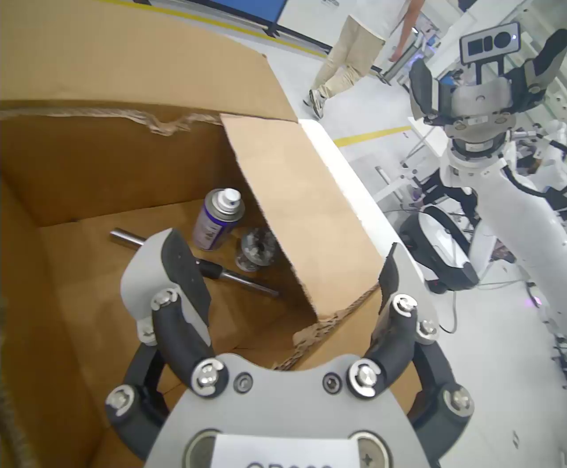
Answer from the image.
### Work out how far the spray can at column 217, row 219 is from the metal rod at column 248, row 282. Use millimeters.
111 millimeters.

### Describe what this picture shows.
A robot gripper is held over an open cardboard box containing a spray can, a metal rod and a small shiny object, with another robot arm and a person in the background.

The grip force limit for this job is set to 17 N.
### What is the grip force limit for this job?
The grip force limit is 17 N.

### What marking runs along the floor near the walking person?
a yellow line

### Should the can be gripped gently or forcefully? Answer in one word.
Gently

